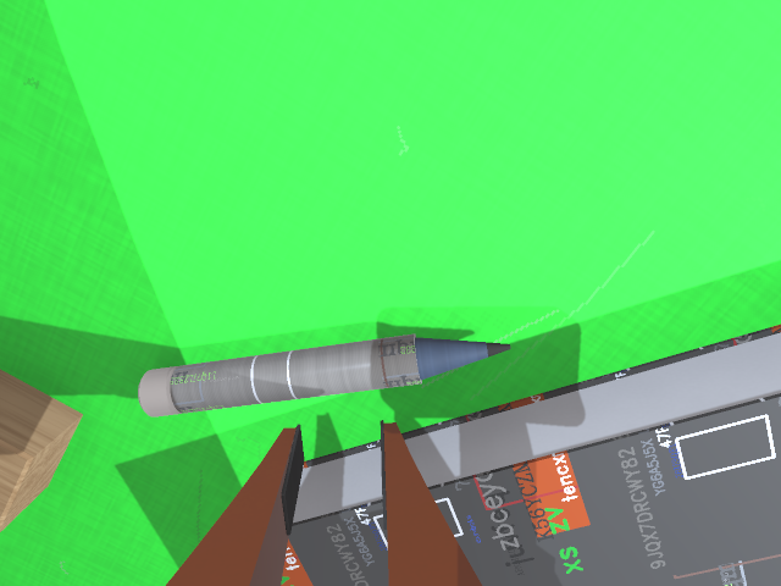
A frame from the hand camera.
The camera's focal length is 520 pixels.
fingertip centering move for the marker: left by 0.009 metres, up by 0.010 metres
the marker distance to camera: 0.120 metres
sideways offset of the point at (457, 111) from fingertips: right by 0.025 metres
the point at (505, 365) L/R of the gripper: right
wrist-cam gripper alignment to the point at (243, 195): left by 0.022 metres, up by 0.048 metres
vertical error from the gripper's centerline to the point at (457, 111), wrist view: up by 0.066 metres
